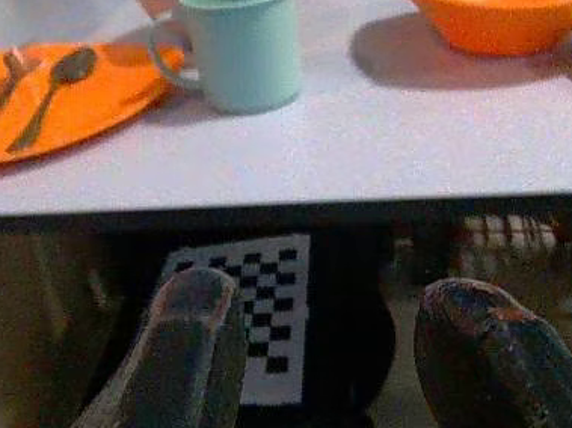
The camera's distance to pixel (545, 372) comes out to 68 mm.
Depth-wise, of pixel (254, 166) and pixel (46, 100), the nearer is pixel (254, 166).
Pixel (43, 131) is at a depth of 454 mm.
By my estimate, pixel (340, 95) is 446 mm from the camera.
The range from the camera to pixel (236, 73) is 423 mm.
Seen from the camera, pixel (571, 101) lies at a depth of 395 mm.
